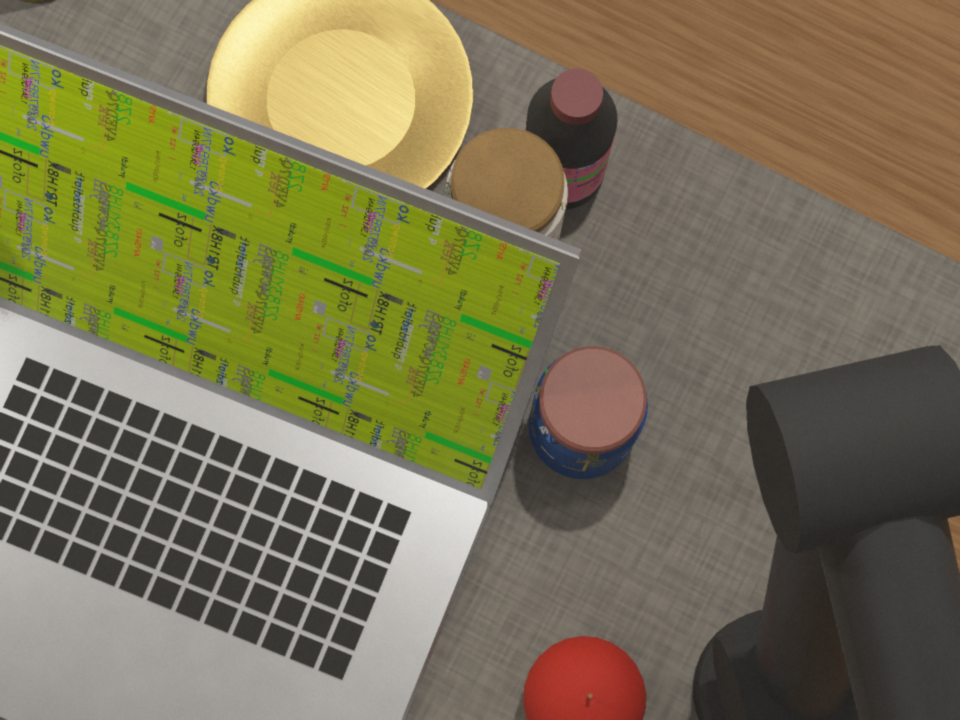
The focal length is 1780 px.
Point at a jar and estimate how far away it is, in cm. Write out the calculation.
Position in the image: (587, 412)
Opposite edges: (537, 387), (637, 437)
Span in the image = √((637 - 537)² + (437 - 387)²) = 112 px
Actual span ≈ 6.5 cm
Depth = focal length · actual span / span in the image = 1780 · 6.5 / 112 = 103.3 cm
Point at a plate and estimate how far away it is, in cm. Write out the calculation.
Position in the image: (350, 80)
Opposite edges: (234, 19), (470, 111)
Span in the image = √((470 - 234)² + (111 - 19)²) = 253 px
Actual span ≈ 16.8 cm
Depth = focal length · actual span / span in the image = 1780 · 16.8 / 253 = 118.2 cm
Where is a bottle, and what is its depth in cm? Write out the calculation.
Position in the image: (576, 129)
Opposite edges: (552, 148), (617, 116)
Span in the image = √((617 - 552)² + (148 - 116)²) = 72 px
Actual span ≈ 4.5 cm
Depth = focal length · actual span / span in the image = 1780 · 4.5 / 72 = 111.2 cm
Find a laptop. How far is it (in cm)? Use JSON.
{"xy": [238, 405], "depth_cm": 112.3}
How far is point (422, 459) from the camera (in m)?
1.10
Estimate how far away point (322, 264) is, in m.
1.02
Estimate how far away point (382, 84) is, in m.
1.18
